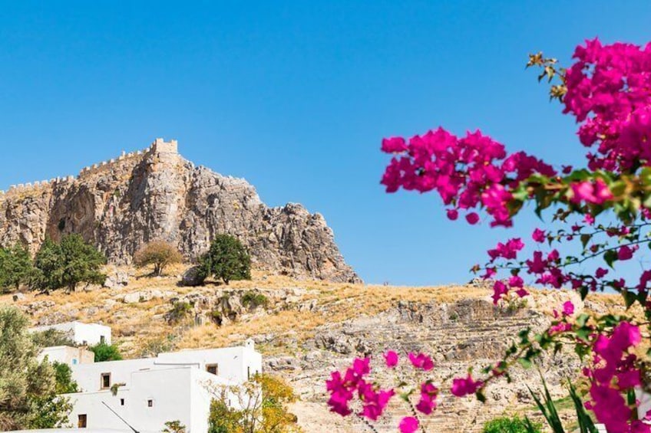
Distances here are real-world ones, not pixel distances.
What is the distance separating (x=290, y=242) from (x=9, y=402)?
40098mm

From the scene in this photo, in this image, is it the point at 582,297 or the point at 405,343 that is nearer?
the point at 582,297

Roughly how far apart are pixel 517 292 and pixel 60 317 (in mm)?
47236

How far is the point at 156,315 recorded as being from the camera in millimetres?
47656

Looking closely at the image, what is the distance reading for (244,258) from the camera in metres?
59.6

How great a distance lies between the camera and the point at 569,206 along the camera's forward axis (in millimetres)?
3234

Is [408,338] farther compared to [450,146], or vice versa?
[408,338]

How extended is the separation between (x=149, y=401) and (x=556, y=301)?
27085 mm

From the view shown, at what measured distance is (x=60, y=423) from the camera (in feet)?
89.9

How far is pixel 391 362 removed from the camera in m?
4.61

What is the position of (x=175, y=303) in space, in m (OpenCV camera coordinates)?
(-10.15, 5.92, 48.09)

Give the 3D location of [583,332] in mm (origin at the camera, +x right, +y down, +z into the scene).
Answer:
(1327, 596, 3654)

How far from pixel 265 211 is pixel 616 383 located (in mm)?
66573

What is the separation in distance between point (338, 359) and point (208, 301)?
14250 mm

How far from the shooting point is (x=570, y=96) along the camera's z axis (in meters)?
4.25

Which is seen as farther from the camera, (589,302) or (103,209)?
(103,209)

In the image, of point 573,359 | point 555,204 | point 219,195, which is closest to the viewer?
point 555,204

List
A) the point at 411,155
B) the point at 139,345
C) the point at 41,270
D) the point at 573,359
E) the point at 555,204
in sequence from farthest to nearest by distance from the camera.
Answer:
the point at 41,270, the point at 139,345, the point at 573,359, the point at 411,155, the point at 555,204

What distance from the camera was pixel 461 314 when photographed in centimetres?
4303

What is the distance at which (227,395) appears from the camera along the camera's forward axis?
28812 mm

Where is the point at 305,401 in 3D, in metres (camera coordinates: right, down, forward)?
(-0.87, 8.23, 31.62)

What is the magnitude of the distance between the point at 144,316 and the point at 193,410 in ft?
72.3

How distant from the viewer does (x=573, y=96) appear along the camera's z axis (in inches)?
163
